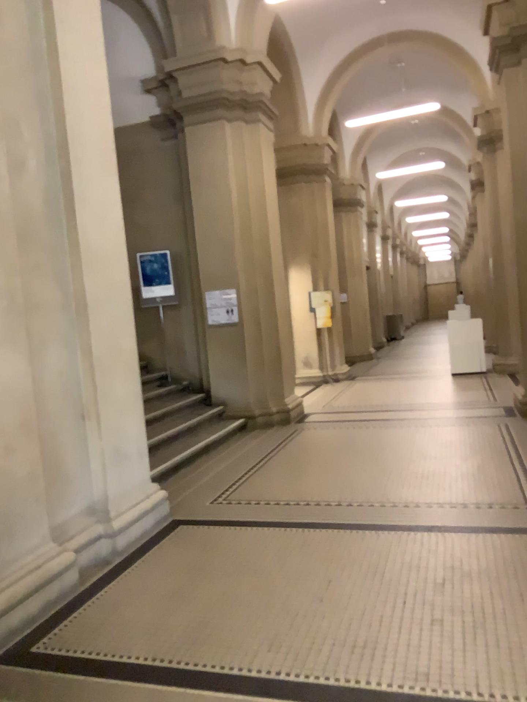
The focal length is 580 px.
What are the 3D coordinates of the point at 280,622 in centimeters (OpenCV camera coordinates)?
(7, 128, 272)

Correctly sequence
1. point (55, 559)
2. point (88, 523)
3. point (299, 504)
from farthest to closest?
point (299, 504) → point (88, 523) → point (55, 559)

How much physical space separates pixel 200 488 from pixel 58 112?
2995 millimetres

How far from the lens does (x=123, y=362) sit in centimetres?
398

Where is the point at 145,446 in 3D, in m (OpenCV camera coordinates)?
(-0.88, 0.72, 4.27)

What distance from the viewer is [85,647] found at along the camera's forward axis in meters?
2.65

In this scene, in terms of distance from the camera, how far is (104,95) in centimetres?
399

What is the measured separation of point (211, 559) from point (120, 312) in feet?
5.67

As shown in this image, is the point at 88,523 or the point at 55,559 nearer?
the point at 55,559

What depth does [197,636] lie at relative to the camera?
2662 mm

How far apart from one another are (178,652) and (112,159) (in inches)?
123

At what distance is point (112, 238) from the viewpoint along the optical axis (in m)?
3.96

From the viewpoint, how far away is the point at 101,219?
12.8ft

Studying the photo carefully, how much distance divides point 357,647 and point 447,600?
577mm

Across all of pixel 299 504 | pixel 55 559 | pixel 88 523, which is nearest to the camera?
pixel 55 559

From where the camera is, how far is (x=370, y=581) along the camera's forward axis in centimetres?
303

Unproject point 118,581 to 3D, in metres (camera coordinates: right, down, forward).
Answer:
(-0.83, 1.32, 3.30)

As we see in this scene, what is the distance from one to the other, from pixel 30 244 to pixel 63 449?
1.22 m

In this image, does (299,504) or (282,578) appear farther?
(299,504)

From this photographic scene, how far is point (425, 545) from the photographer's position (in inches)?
135

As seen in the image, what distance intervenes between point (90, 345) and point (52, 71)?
1710mm

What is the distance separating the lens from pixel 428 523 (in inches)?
147
